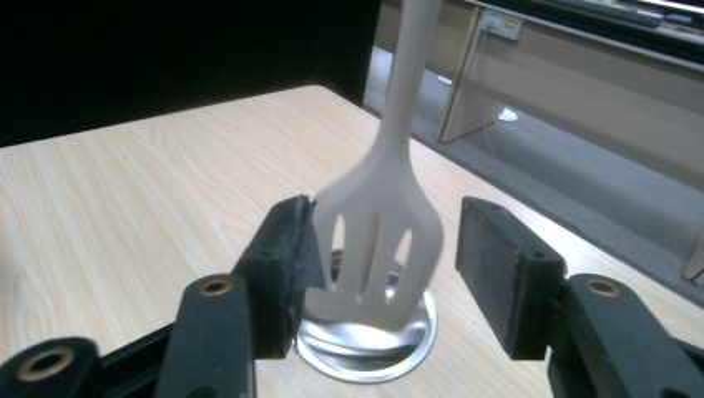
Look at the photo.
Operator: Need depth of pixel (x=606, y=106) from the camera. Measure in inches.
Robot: 57.4 inches.
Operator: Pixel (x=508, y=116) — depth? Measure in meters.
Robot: 2.507 meters.
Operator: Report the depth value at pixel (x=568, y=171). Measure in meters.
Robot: 2.028 meters.
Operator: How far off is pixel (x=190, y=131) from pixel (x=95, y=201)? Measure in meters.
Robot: 0.178 meters.
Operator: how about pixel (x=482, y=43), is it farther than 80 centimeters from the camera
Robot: Yes.
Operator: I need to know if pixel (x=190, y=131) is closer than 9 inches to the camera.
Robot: No.
